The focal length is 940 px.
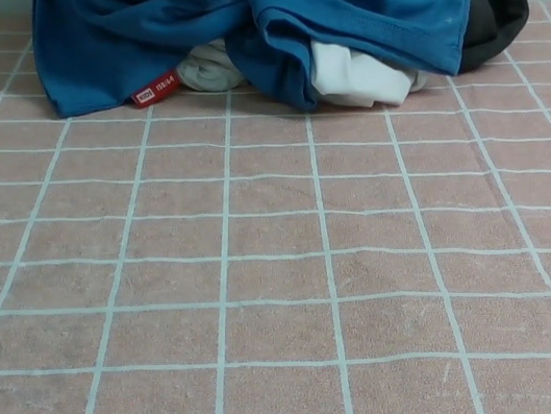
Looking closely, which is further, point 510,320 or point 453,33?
point 453,33

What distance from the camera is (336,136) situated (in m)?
0.558

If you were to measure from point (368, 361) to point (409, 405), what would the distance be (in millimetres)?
29

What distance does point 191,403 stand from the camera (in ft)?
1.170

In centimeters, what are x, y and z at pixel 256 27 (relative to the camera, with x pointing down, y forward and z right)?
(-10.4, 56.2, -1.1)

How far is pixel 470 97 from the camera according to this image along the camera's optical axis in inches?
23.73

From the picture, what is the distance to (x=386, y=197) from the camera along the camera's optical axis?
49.5cm

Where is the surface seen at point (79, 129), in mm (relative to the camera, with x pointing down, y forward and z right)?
(-45, 565, -116)

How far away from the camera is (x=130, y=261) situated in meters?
0.442

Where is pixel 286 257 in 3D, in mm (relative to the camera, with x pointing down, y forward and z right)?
(24, 445, 5)

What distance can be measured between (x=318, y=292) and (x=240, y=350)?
5.4 cm

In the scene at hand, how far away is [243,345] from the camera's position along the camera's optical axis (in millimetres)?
388

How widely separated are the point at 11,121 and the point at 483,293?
0.309 m

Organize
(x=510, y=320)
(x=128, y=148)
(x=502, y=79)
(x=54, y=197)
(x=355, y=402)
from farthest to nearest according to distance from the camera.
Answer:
(x=502, y=79) > (x=128, y=148) > (x=54, y=197) > (x=510, y=320) > (x=355, y=402)

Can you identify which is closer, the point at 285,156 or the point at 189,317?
the point at 189,317

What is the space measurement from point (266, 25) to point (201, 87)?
0.071 meters

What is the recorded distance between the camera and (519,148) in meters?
0.541

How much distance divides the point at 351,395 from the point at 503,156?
0.732ft

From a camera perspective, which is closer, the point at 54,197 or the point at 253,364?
the point at 253,364

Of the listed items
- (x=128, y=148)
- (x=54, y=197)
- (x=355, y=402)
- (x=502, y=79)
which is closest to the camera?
(x=355, y=402)

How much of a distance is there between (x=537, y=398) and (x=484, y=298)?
0.219 feet

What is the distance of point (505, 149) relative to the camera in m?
0.541

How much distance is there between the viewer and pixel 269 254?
44.7 centimetres
